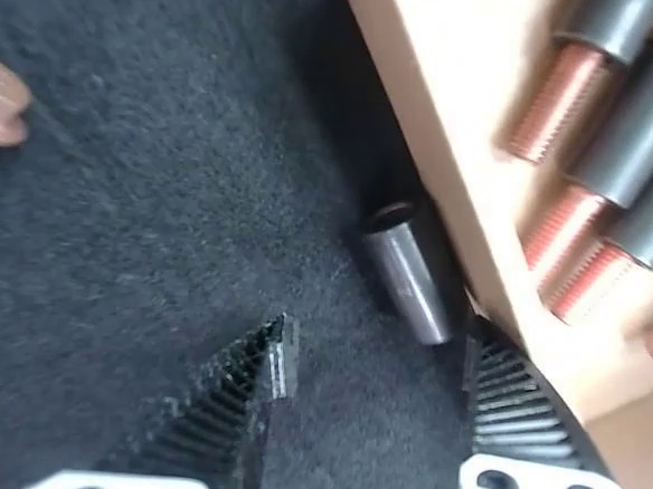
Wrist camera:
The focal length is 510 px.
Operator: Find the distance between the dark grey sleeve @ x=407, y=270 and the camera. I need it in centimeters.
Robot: I'd say 13.0 cm.
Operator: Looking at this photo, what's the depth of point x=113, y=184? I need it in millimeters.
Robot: Around 133 mm.
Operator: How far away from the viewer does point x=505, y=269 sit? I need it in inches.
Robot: About 4.1 in from the camera.
